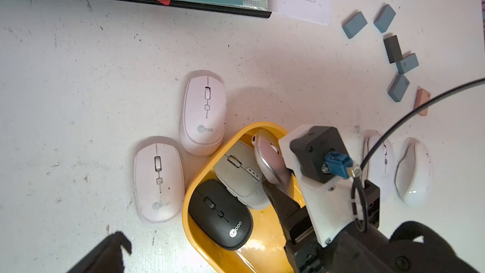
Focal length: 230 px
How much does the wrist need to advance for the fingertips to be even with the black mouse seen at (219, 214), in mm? 151 millimetres
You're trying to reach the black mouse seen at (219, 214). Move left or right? Left
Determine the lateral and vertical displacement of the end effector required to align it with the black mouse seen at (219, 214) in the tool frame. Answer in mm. Left 11 millimetres; down 149 millimetres
